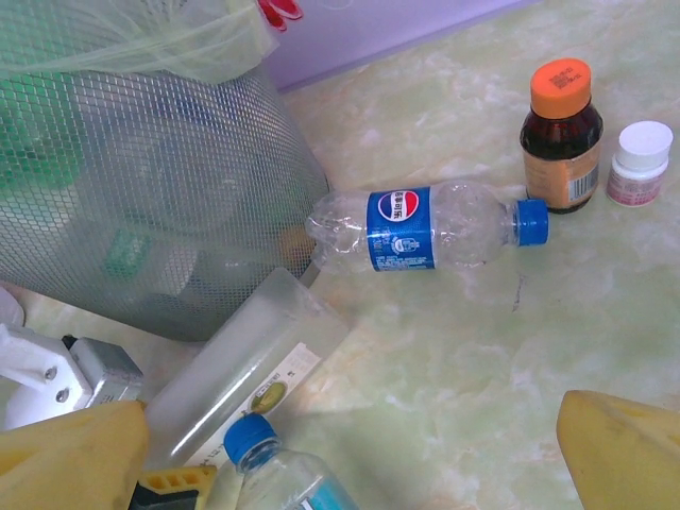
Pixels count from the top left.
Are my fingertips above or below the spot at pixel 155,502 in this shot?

The fingertips appear above the spot at pixel 155,502 in the shot.

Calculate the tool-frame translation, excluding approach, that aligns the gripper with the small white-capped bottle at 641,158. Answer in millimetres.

Go 168 millimetres to the right and 25 millimetres up.

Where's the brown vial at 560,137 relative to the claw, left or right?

Pretty sure it's right.

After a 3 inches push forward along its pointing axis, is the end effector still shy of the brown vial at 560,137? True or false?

True.

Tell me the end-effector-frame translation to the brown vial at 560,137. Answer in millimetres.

Using the gripper's own axes, the move from the fingertips to the brown vial at 560,137 is 120 millimetres to the right, 36 millimetres up and 167 millimetres forward.

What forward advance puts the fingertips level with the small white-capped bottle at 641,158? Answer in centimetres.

I'd say 16.5 centimetres.

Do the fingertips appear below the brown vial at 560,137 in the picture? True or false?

True.

